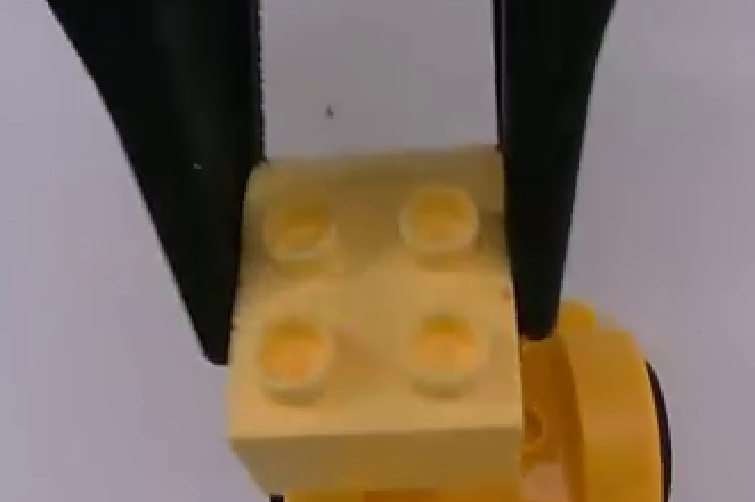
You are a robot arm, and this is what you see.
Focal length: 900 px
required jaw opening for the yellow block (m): 0.03
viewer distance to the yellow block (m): 0.10
